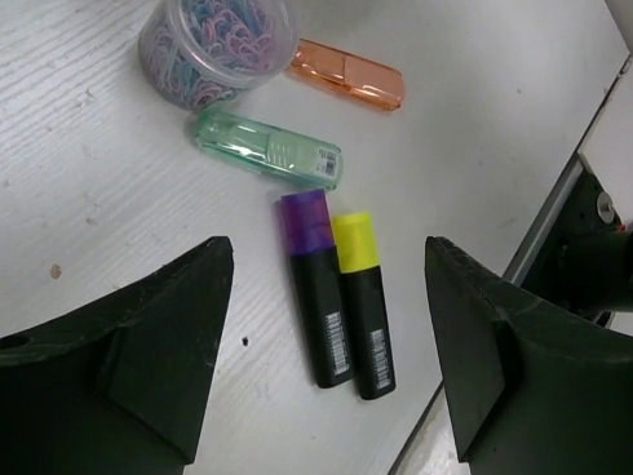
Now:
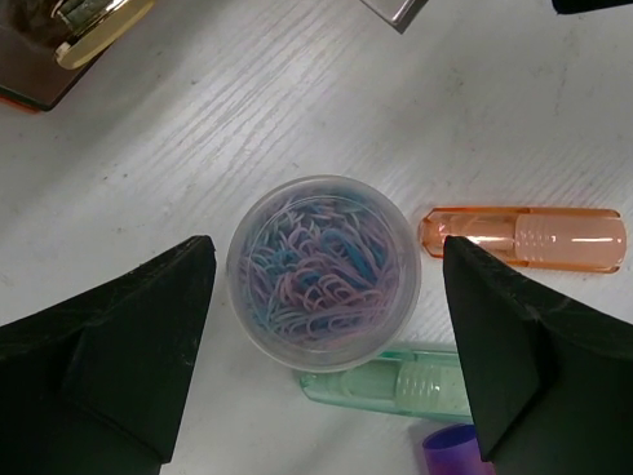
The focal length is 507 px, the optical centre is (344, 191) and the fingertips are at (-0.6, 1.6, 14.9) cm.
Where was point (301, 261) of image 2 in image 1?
[218, 13]
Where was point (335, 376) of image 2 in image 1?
[225, 128]
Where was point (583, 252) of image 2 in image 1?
[381, 91]
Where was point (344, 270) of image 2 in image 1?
[241, 23]
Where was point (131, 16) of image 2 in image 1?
out of view
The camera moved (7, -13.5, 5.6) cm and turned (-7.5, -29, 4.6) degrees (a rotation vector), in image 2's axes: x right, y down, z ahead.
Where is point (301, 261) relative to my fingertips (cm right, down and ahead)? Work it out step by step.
In image 1: (218, 13)
Lens distortion: small
Without the rotation = (218, 13) rotated by (7.5, 29, -4.6) degrees = (463, -65)
Parallax in y = -65 - 261 = -326 px
Pixels from centre = -65 - 191 = -256 px
Depth = (focal length · move down - pixels from centre · move ahead) / parallax = (507 · (-13.5) - (-256) · 5.6) / (-326) = (-6844.5 - (-1433.6)) / (-326) = -5410.9 / (-326) = 16.6 cm
Right of the camera = (x - centre x) · depth / focal length = (301 - 344) · 16.6 / 507 = -1.4 cm
Down from the camera = (y - centre y) · depth / focal length = (261 - 191) · 16.6 / 507 = 2.3 cm
Offset = (right, down, depth) - fingertips = (-1.4, 2.3, 16.6) - (-0.6, 1.6, 14.9) = (-0.8, 0.7, 1.7) cm
Would closing now pinch that exact spot? maybe
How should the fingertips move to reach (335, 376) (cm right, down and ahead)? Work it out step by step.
In image 1: (225, 128)
Lens distortion: small
Without the rotation = (225, 128) rotated by (7.5, 29, -4.6) degrees = (480, 56)
Parallax in y = 56 - 376 = -320 px
Pixels from centre = 56 - 191 = -135 px
Depth = (focal length · move down - pixels from centre · move ahead) / parallax = (507 · (-13.5) - (-135) · 5.6) / (-320) = (-6844.5 - (-756)) / (-320) = -6088.5 / (-320) = 19.0 cm
Right of the camera = (x - centre x) · depth / focal length = (335 - 344) · 19.0 / 507 = -0.3 cm
Down from the camera = (y - centre y) · depth / focal length = (376 - 191) · 19.0 / 507 = 6.9 cm
Offset = (right, down, depth) - fingertips = (-0.3, 6.9, 19.0) - (-0.6, 1.6, 14.9) = (0.3, 5.3, 4.1) cm
Would closing now pinch that exact spot? no
